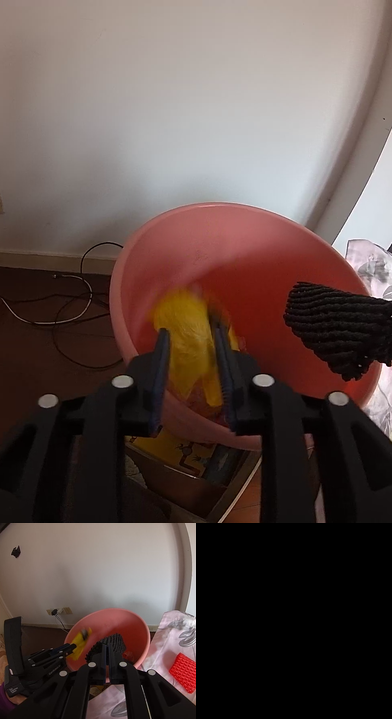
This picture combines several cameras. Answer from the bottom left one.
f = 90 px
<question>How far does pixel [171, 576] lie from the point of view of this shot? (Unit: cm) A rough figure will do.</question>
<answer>40 cm, roughly.</answer>
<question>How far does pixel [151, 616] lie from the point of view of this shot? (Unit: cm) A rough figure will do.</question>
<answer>67 cm, roughly.</answer>
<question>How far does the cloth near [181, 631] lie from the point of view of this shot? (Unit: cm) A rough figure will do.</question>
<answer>17 cm, roughly.</answer>
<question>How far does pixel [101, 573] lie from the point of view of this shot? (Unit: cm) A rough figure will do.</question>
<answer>58 cm, roughly.</answer>
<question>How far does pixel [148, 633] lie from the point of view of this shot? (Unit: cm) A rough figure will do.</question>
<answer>18 cm, roughly.</answer>
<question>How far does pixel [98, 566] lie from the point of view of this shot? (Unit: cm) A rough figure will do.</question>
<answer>55 cm, roughly.</answer>
